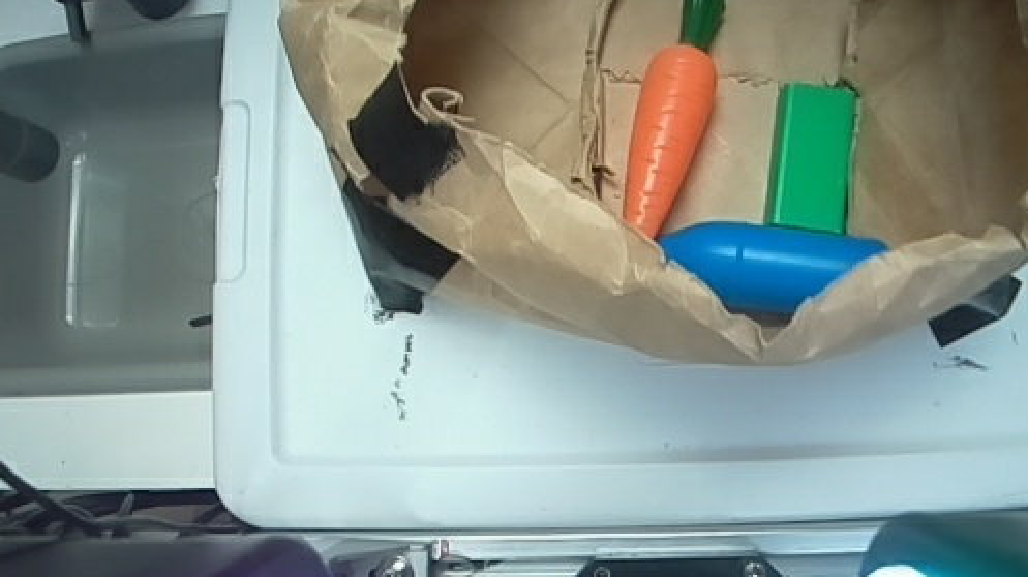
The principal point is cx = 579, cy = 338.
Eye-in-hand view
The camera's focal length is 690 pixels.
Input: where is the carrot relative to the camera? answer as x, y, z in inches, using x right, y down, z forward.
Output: (1.5, -3.6, 10.5)
